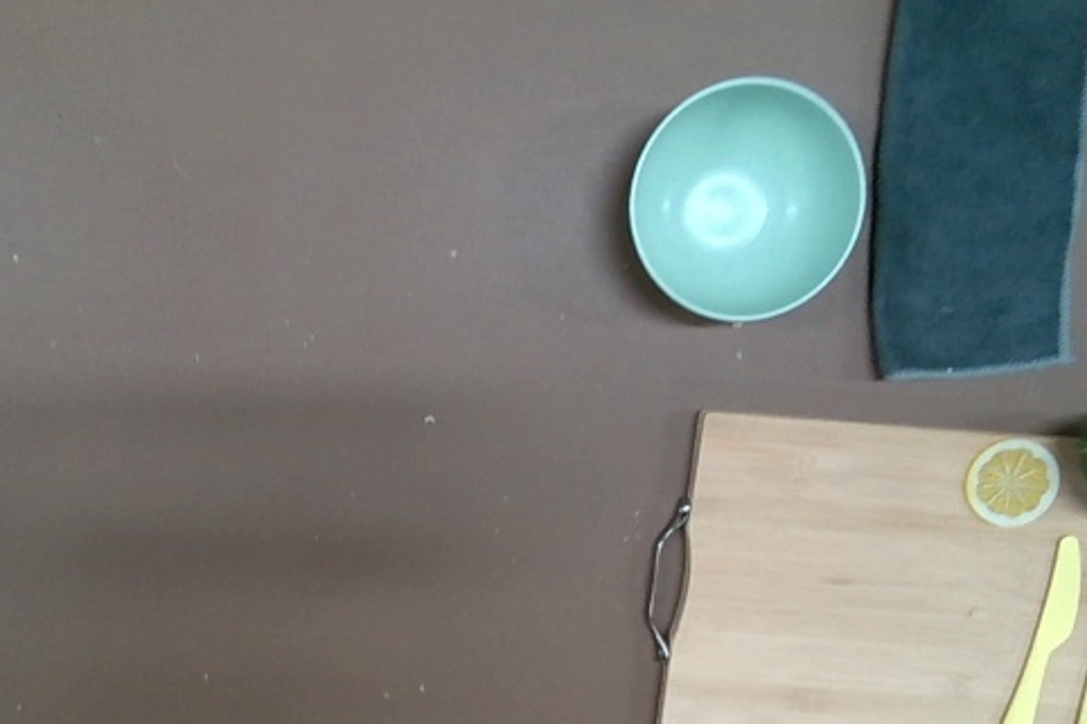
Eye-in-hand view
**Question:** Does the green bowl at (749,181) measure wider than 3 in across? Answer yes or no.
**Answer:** Yes.

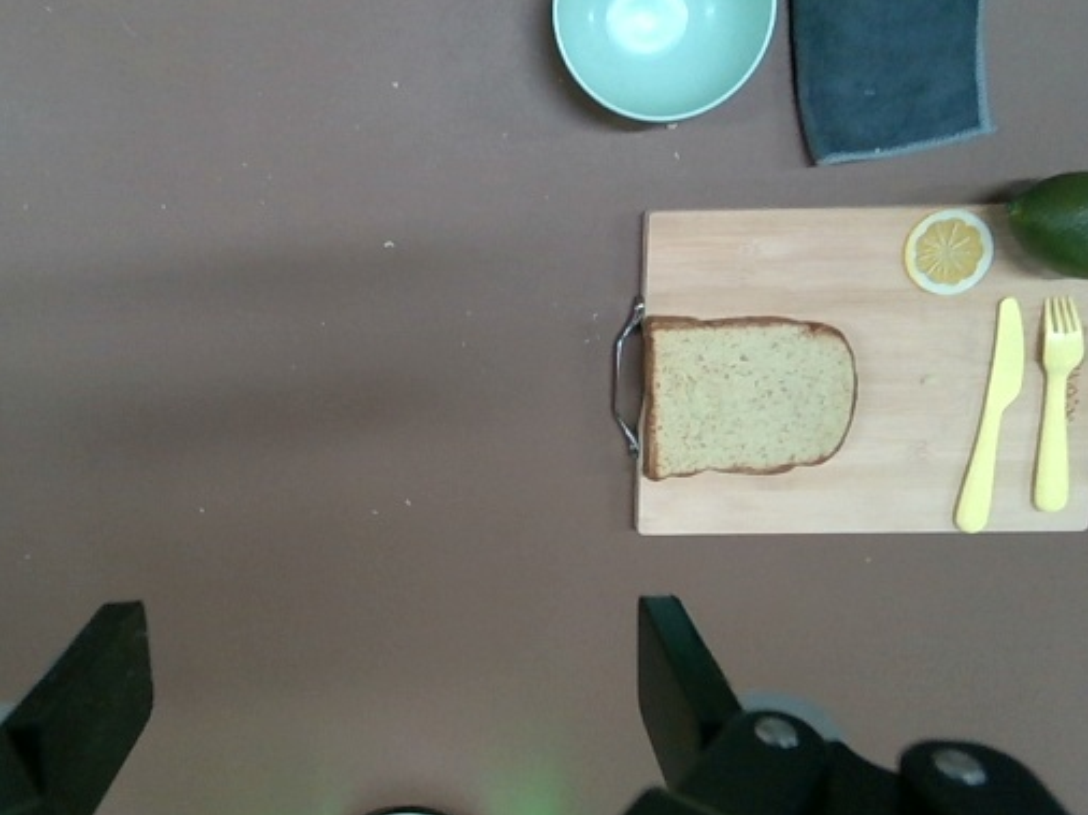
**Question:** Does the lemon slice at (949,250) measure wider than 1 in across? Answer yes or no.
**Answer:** Yes.

